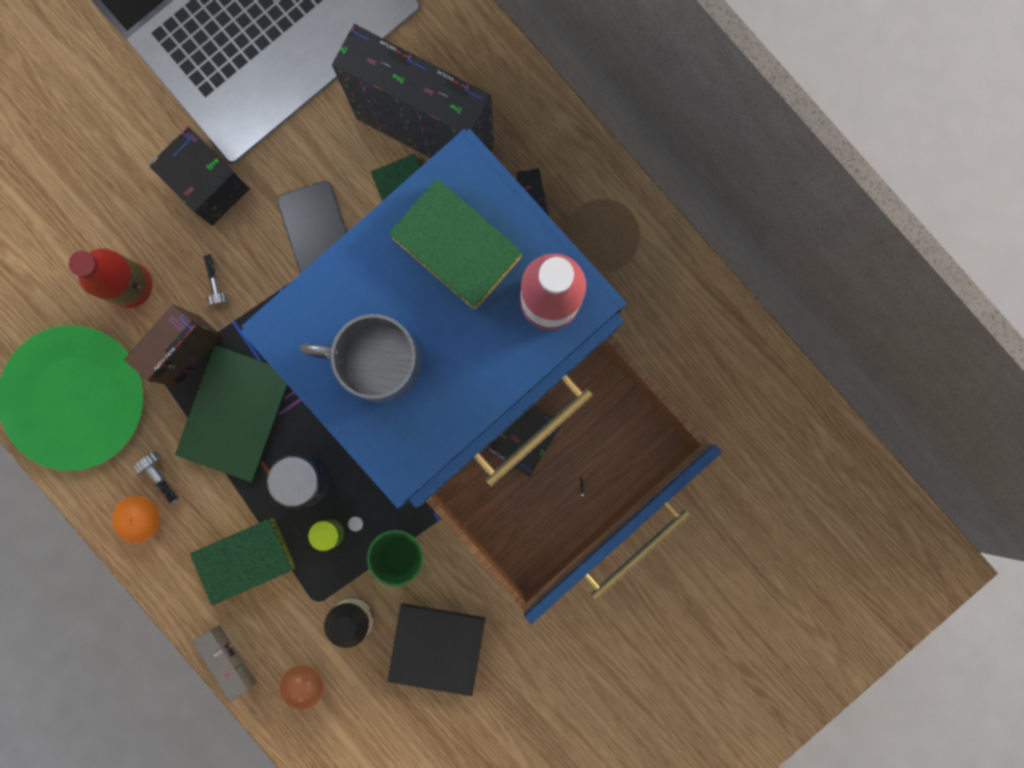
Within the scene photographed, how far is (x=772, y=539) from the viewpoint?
2.05 meters

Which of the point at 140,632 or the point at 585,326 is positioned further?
the point at 140,632

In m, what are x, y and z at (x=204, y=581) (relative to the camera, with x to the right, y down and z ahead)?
(-0.390, 0.250, 2.007)

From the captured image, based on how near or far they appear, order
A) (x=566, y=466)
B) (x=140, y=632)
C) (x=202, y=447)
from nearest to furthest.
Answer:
1. (x=566, y=466)
2. (x=202, y=447)
3. (x=140, y=632)

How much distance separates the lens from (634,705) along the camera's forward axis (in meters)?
2.04

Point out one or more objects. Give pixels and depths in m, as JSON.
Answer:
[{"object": "bottle", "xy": [349, 622], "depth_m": 1.910}, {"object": "sponge", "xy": [242, 561], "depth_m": 2.008}]

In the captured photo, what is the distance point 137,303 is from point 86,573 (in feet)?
2.74

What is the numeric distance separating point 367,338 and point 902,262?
53.4cm

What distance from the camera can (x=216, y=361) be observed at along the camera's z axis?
2.04 meters

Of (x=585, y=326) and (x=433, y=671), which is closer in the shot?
(x=585, y=326)

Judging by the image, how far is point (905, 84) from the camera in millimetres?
2754

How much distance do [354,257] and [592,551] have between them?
1.437 feet

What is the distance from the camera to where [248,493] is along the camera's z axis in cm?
204.9

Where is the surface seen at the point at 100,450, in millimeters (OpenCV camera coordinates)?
(-529, 86, 2037)

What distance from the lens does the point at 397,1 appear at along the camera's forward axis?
6.782 feet

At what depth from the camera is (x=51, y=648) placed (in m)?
2.71

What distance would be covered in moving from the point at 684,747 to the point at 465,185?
83.8 cm

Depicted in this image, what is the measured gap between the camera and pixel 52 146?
2.07 m
